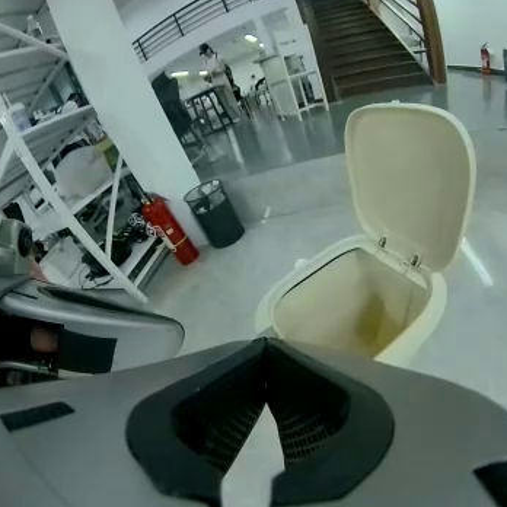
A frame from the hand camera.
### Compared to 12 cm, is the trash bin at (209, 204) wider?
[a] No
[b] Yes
b

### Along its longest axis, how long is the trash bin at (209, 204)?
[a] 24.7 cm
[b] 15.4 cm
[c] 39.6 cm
c

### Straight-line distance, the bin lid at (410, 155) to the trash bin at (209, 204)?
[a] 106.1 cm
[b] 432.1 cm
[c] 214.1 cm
a

